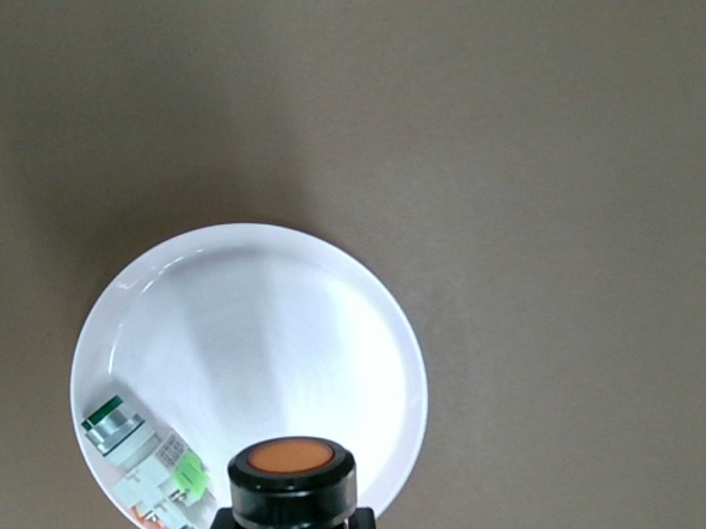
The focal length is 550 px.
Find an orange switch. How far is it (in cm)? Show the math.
Pixel: (289, 483)
Edges: (230, 488), (355, 488)
Size in pixels = 355 − 230 = 125 px
Actual size ≈ 3.2 cm
Distance = focal length × actual size ÷ size in pixels = 550 × 3.2 ÷ 125 = 14.1 cm
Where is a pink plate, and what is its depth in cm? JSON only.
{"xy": [258, 338], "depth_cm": 29.1}
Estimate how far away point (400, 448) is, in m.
0.30
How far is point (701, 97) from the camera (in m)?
0.28
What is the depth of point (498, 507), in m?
0.32
